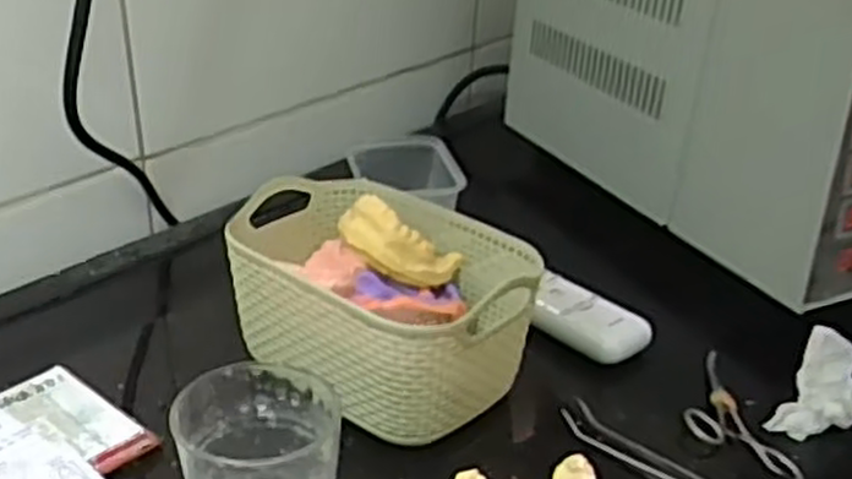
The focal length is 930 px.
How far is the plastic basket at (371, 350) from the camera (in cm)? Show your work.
Edges: (228, 266), (544, 266)
Real size ≈ 18.1 cm
Size in pixels = 544 − 228 = 316 px
Distance = focal length × real size / size in pixels = 930 × 18.1 / 316 = 53.3 cm
